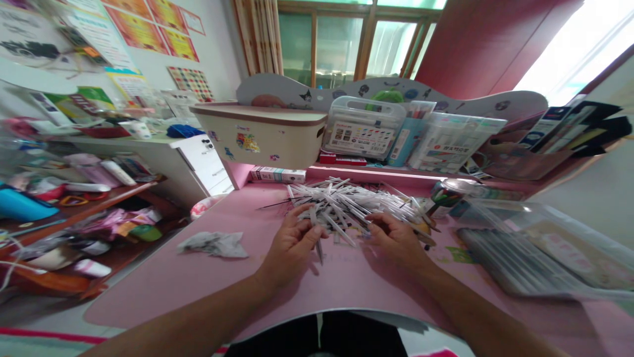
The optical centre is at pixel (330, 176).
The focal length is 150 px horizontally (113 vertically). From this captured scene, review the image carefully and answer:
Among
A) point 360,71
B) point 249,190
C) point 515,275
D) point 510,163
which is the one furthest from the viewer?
point 360,71

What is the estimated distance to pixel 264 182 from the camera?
523 millimetres

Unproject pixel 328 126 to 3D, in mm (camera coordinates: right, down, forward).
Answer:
(-4, -152, 353)

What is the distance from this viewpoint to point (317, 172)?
54.9 cm

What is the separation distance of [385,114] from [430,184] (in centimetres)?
37.4

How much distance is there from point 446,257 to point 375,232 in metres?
0.179

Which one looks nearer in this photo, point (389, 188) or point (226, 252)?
point (226, 252)

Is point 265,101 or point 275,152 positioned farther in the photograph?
point 265,101

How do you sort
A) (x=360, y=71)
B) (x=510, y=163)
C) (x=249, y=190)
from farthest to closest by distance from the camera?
(x=360, y=71), (x=249, y=190), (x=510, y=163)

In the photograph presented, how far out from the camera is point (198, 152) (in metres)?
0.800

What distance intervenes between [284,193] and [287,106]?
0.320 metres

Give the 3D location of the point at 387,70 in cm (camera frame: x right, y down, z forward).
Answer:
(98.7, -241.3, 265.2)

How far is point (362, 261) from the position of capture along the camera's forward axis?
0.292 meters

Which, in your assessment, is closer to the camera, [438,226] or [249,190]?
[438,226]

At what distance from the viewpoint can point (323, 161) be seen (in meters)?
0.376

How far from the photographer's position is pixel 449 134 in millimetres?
305

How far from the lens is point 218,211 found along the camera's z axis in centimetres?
38.2

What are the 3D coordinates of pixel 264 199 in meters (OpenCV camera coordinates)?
(-0.186, 0.088, 0.440)

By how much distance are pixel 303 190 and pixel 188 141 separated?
2.319ft

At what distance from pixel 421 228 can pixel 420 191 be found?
207 millimetres

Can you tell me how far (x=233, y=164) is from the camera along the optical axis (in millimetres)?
421

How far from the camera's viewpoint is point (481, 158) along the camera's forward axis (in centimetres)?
36.8

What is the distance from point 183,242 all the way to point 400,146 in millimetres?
512
